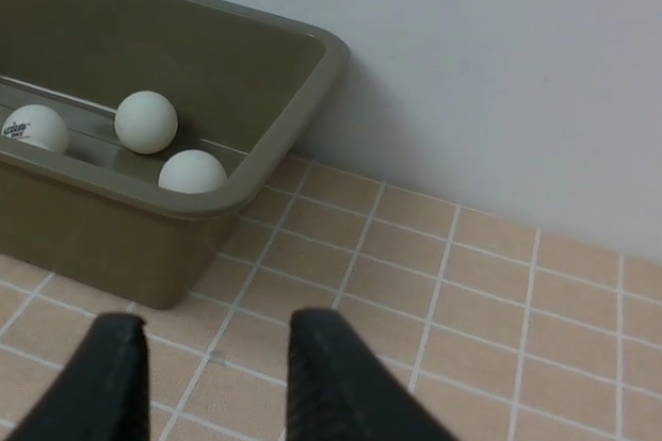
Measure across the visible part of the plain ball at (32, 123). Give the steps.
Actual span ≈ 3.6 cm
Opposite edges: (9, 116), (68, 135)
Apparent span = √((68 - 9)² + (135 - 116)²) = 62 px
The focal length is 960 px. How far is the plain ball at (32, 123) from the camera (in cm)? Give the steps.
Distance from the camera = focal length · actual span / apparent span = 960 · 3.6 / 62 = 55.7 cm
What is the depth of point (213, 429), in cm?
43.1
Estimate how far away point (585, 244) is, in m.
0.590
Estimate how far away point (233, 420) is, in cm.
43.8
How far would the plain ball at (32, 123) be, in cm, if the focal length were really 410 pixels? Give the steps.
Distance from the camera = focal length · actual span / apparent span = 410 · 3.6 / 62 = 23.8 cm
